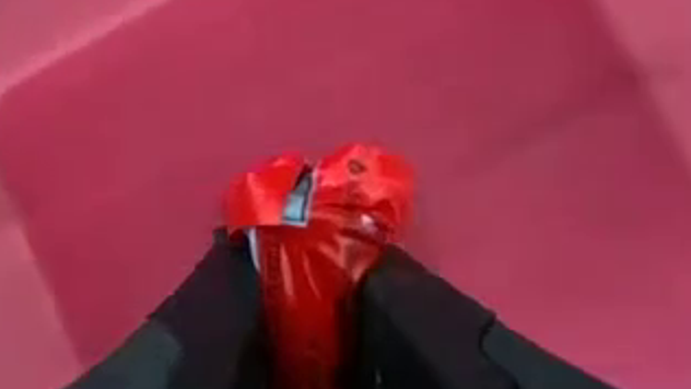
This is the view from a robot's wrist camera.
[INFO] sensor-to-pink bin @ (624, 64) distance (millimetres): 183
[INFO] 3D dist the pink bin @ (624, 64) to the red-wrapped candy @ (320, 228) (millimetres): 121
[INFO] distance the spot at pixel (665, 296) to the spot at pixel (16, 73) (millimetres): 181
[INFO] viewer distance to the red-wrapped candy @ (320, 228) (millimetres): 91
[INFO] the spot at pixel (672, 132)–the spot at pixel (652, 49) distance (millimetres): 21
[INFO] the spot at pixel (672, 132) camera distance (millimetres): 183
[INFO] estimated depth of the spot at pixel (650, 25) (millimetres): 182
